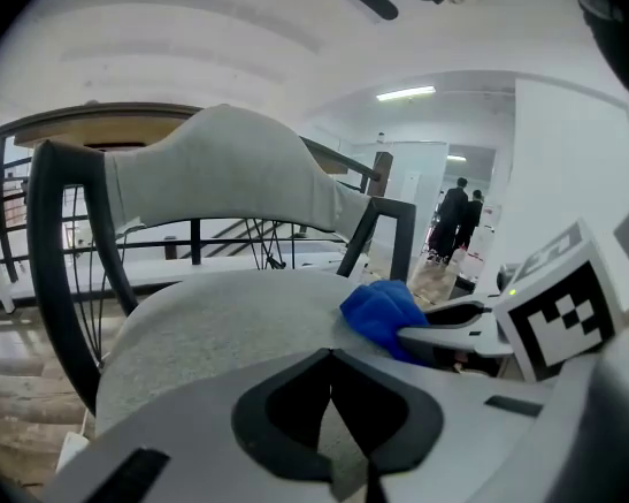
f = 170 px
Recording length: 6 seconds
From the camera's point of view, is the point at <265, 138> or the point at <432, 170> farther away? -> the point at <432, 170>
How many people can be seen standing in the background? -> There are two people in the background.
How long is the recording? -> 6 seconds
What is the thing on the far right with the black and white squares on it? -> A printed square marker
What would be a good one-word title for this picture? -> Chair
